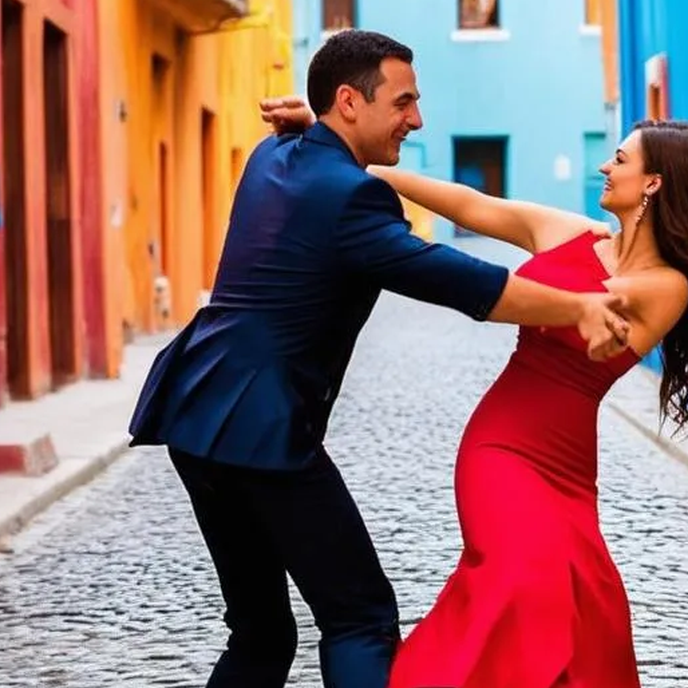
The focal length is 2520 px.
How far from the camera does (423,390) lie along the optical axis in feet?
67.9

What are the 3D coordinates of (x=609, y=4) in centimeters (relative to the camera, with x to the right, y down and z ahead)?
(280, -358, 2668)

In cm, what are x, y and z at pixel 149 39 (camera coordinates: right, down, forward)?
(-220, -345, 2888)

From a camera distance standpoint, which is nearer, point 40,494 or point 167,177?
point 40,494

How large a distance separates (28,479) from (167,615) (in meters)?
4.70

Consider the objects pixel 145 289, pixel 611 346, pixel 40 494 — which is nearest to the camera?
pixel 611 346

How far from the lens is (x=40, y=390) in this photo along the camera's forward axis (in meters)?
20.3

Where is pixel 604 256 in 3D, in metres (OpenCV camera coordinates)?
(0.54, -0.18, 5.22)

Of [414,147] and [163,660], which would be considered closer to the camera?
[163,660]

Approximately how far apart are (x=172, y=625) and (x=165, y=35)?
22.0 metres

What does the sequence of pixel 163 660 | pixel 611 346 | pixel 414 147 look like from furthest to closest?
1. pixel 414 147
2. pixel 163 660
3. pixel 611 346

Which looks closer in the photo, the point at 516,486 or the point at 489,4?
the point at 516,486

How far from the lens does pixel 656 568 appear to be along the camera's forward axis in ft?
33.9

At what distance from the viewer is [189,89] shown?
32852mm

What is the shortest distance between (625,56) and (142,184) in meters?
6.23

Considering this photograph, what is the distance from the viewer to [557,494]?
516 cm

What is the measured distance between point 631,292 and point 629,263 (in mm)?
146

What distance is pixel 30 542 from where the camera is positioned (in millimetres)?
11785

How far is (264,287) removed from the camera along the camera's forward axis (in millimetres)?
5012

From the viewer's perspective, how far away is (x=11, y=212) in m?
19.8

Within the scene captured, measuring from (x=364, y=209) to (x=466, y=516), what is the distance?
68cm

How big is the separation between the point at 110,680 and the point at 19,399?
39.6 ft

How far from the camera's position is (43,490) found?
1334 cm
